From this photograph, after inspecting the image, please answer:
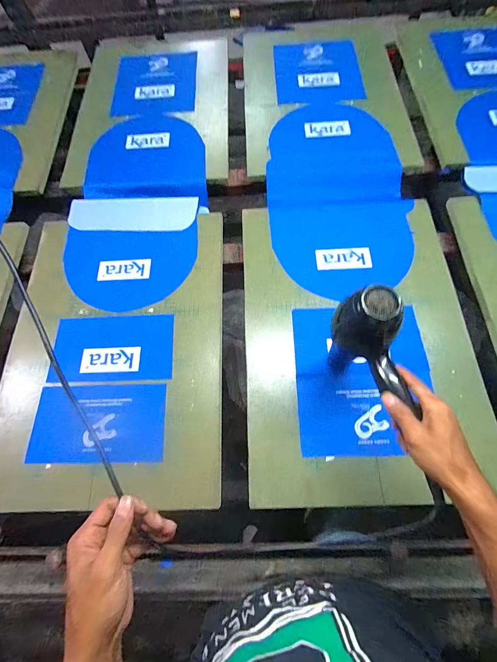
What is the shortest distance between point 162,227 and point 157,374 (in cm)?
38.3

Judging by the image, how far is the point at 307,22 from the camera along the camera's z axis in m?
1.12

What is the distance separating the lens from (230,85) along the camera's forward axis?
0.98 m

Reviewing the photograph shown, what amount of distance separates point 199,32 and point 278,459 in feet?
4.62

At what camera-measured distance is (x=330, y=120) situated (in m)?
0.85

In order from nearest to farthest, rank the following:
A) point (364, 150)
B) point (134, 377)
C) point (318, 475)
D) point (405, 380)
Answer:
point (405, 380) < point (318, 475) < point (134, 377) < point (364, 150)

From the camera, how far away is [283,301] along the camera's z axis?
2.217 ft

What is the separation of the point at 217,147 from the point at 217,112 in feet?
0.44

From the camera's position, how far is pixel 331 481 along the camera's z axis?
1.800 ft

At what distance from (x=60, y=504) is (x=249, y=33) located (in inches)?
56.62

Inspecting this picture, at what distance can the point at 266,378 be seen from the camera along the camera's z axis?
2.007 feet

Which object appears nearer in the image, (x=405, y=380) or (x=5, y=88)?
(x=405, y=380)

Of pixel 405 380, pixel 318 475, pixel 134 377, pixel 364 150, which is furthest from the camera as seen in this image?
pixel 364 150

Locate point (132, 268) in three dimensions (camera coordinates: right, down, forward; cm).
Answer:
(-26.8, -14.4, 73.0)

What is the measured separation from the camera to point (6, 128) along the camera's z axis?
3.065 feet

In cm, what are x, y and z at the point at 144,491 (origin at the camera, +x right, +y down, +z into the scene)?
(-18.1, 27.9, 54.9)

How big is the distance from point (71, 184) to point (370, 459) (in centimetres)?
98.5

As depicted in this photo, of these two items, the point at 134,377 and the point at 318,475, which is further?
the point at 134,377

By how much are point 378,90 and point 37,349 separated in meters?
1.08

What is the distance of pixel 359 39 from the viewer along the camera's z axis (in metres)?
1.00

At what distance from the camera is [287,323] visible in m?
0.66

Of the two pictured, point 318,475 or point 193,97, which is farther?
point 193,97

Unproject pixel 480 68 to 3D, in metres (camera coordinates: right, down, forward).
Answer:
(0.666, -0.754, 0.903)
